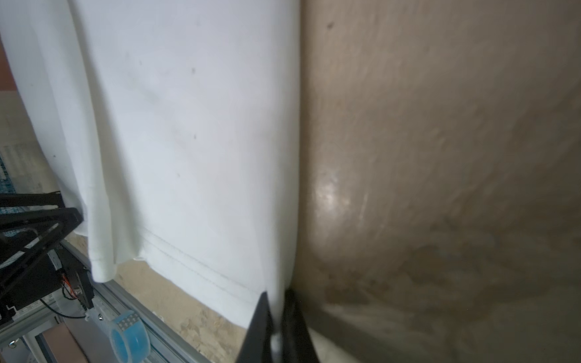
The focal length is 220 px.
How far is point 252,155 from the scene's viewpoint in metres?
0.07

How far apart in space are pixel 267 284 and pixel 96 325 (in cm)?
43.0

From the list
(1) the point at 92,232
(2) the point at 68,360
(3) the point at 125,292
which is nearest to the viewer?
(1) the point at 92,232

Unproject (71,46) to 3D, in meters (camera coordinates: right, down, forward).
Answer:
(-0.109, -0.063, 0.104)

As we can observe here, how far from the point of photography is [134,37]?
0.08m

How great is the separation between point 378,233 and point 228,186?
0.177 ft

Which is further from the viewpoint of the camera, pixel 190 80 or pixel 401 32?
pixel 190 80

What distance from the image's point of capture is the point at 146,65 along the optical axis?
84 millimetres

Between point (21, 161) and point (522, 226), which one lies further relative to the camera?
point (21, 161)

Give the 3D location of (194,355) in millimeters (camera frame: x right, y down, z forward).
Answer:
(-76, 128, 173)

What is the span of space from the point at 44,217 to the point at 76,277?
193 millimetres

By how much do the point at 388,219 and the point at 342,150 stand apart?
0.02 m

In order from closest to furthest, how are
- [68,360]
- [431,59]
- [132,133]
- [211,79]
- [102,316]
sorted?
[431,59] < [211,79] < [132,133] < [102,316] < [68,360]

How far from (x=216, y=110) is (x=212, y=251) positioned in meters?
0.06

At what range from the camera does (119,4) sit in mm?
82

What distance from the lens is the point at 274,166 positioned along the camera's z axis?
72 millimetres

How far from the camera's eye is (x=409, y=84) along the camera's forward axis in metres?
0.05

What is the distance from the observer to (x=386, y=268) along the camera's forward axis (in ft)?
0.23

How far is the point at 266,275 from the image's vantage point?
8.8 centimetres

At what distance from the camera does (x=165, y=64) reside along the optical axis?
0.08 metres

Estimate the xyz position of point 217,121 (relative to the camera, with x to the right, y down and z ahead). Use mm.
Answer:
(-25, -19, 75)

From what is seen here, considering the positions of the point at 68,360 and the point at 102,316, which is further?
the point at 68,360
